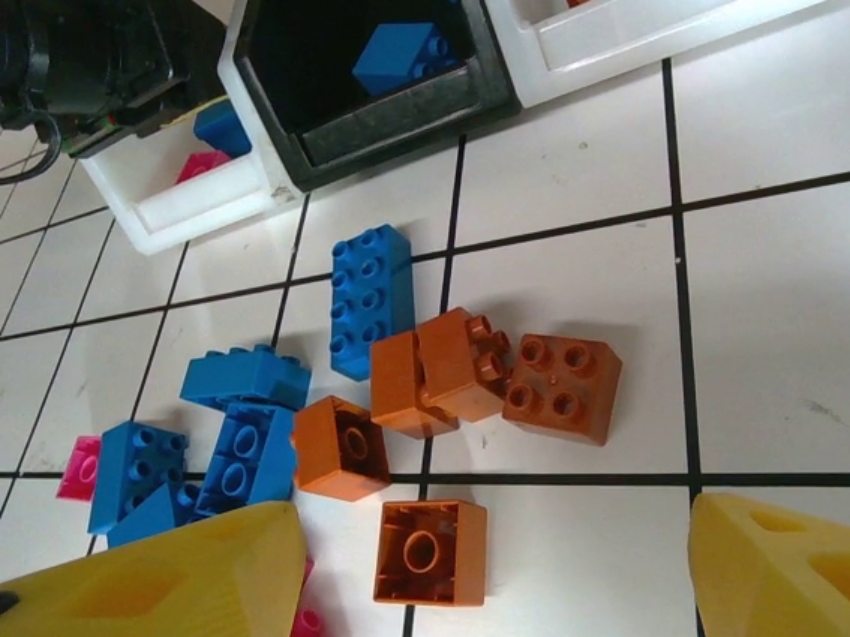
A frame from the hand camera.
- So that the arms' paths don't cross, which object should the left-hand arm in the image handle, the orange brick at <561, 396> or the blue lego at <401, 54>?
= the blue lego
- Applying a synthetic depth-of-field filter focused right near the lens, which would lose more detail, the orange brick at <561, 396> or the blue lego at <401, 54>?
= the blue lego
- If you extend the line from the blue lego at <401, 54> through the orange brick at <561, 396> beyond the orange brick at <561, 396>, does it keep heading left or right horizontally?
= right
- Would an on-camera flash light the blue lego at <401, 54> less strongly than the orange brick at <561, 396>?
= yes
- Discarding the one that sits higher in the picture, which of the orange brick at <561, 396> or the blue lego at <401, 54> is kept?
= the orange brick
